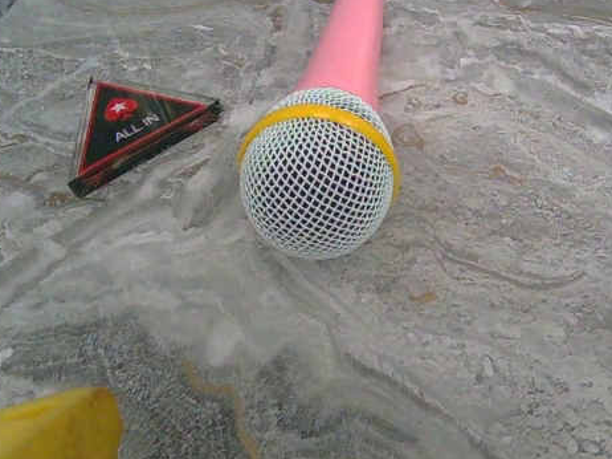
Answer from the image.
Input: Rotate the picture 90 degrees anticlockwise: which edge, bottom or top, is the dark triangular token at (138, 129) now closer to?
Output: bottom
Input: Does moving the dark triangular token at (138, 129) to the image centre require increasing its x-coordinate?
Output: yes
